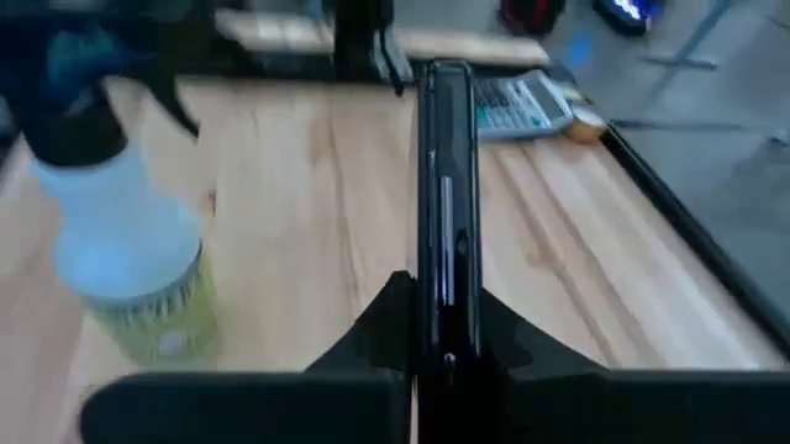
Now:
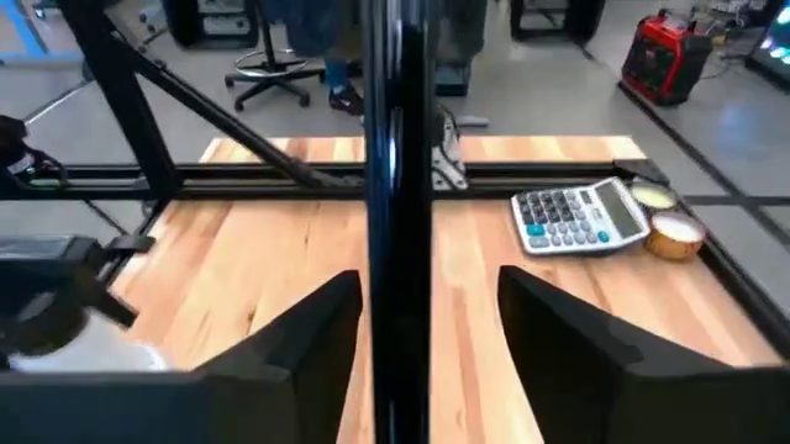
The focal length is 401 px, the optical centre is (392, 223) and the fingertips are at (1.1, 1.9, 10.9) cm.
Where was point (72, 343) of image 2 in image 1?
[111, 161]
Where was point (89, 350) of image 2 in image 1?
[125, 177]
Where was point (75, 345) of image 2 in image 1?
[114, 166]
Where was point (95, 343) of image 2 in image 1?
[130, 172]
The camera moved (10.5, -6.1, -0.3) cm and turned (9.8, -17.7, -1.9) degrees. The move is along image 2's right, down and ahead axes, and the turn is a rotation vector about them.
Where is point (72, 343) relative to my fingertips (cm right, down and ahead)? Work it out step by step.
Match in image 1: (111, 161)
Lens distortion: small
Without the rotation = (111, 161) rotated by (-9.8, 17.7, 1.9) degrees = (270, 228)
Shift in x = 270 - 72 = 198 px
Pixels from centre = 270 - 392 = -122 px
Depth = (focal length * move right - pixels from centre * move ahead) / shift = (401 * 10.5 - (-122) * (-0.3)) / 198 = (4210.5 - 36.6) / 198 = 4173.9 / 198 = 21.1 cm
Right of the camera ≈ -17.1 cm
Down from the camera ≈ 6.4 cm
From the fingertips = (right, down, depth) - fingertips = (-17.1, 6.4, 21.1) - (1.1, 1.9, 10.9) = (-18.2, 4.5, 10.2) cm
Between the fingers? no
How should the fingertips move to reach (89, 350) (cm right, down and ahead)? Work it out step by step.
Match in image 1: (125, 177)
Lens distortion: small
Without the rotation = (125, 177) rotated by (-9.8, 17.7, 1.9) degrees = (279, 242)
Shift in x = 279 - 89 = 190 px
Pixels from centre = 279 - 392 = -113 px
Depth = (focal length * move right - pixels from centre * move ahead) / shift = (401 * 10.5 - (-113) * (-0.3)) / 190 = (4210.5 - 33.9) / 190 = 4176.6 / 190 = 22.0 cm
Right of the camera ≈ -16.8 cm
Down from the camera ≈ 7.1 cm
From the fingertips = (right, down, depth) - fingertips = (-16.8, 7.1, 22.0) - (1.1, 1.9, 10.9) = (-17.9, 5.2, 11.1) cm
Between the fingers? no
